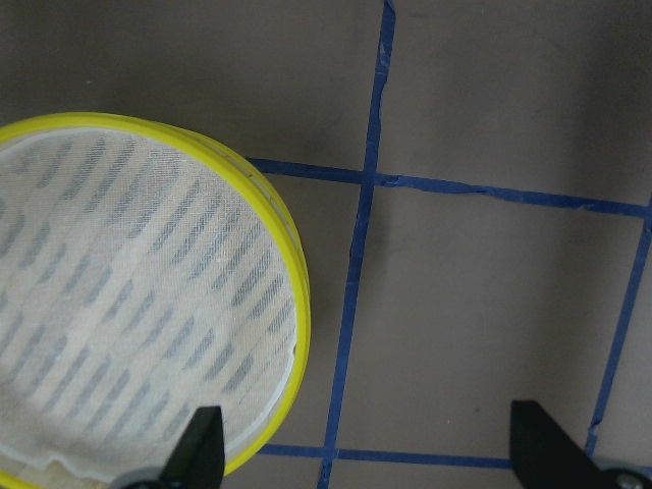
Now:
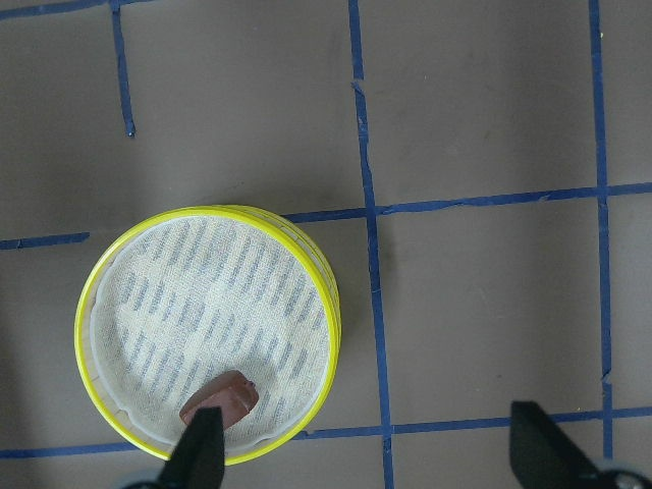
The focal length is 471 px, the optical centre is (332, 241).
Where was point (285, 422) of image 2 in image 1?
hidden
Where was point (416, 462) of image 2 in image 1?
out of view
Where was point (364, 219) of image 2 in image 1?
[357, 187]
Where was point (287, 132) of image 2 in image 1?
[278, 41]
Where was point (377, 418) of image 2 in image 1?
[320, 438]
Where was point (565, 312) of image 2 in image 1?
[571, 348]
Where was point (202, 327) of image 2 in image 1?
[101, 301]
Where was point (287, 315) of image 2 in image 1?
[235, 305]
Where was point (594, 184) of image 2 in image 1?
[646, 203]
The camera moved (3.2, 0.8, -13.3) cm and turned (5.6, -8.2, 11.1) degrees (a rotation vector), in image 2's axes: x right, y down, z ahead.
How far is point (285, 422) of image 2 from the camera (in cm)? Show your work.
Same point in image 1: hidden, so can't triangulate
Estimated depth ≈ 41.1 cm
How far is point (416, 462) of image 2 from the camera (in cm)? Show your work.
Same point in image 1: out of view, so can't triangulate
Estimated depth ≈ 51.6 cm
